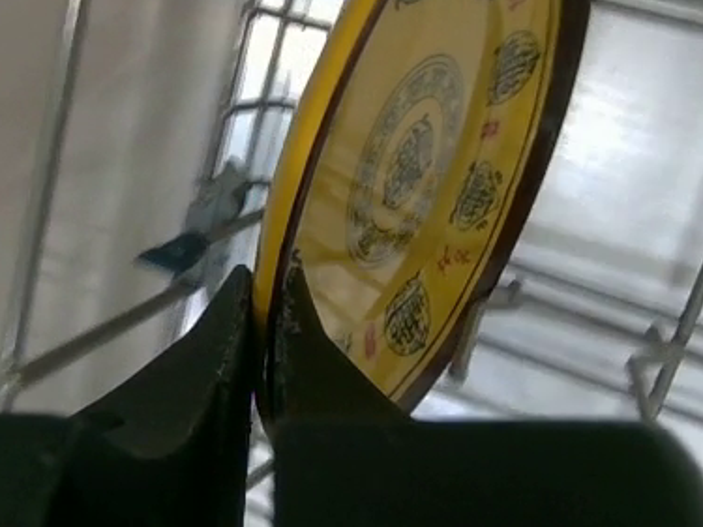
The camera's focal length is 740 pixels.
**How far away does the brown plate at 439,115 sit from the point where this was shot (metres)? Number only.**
0.189

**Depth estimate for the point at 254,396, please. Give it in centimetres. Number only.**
11.2

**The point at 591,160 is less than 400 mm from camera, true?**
yep

